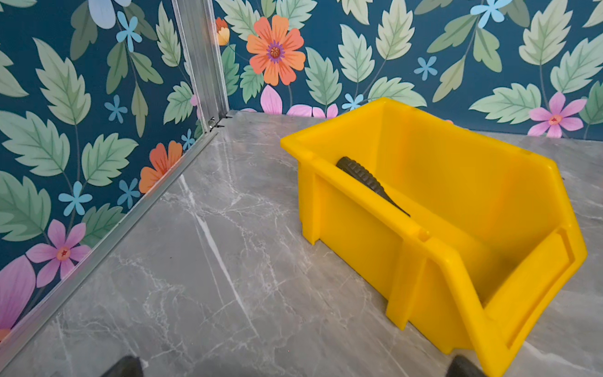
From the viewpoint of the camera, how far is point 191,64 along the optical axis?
0.445 meters

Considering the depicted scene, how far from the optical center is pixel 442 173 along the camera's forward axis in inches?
10.50

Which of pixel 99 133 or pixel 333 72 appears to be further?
pixel 333 72

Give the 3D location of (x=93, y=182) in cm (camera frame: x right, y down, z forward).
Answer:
(-21.3, -0.6, 31.5)

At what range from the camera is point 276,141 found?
0.415 meters

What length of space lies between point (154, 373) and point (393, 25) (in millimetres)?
418

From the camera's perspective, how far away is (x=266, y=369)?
186 mm

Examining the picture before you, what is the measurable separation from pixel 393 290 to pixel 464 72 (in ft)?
1.054

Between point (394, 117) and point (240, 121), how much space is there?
0.847ft

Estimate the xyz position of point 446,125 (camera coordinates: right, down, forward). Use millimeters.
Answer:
(117, -48, 252)

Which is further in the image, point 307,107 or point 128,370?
point 307,107

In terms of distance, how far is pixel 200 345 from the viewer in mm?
200

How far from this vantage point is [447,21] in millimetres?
378

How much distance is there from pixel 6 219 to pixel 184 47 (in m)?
0.284

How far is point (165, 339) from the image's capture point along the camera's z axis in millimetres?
204

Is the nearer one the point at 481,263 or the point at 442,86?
the point at 481,263

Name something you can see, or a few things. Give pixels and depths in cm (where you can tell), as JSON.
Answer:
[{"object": "yellow bin", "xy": [349, 229], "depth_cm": 22.1}, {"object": "screwdriver", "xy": [369, 184]}]

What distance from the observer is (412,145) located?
0.921 ft
